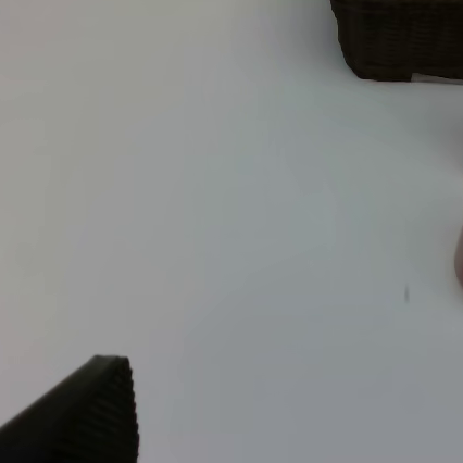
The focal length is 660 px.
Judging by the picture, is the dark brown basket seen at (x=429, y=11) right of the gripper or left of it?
Right.

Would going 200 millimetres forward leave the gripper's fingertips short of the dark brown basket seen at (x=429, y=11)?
Yes.

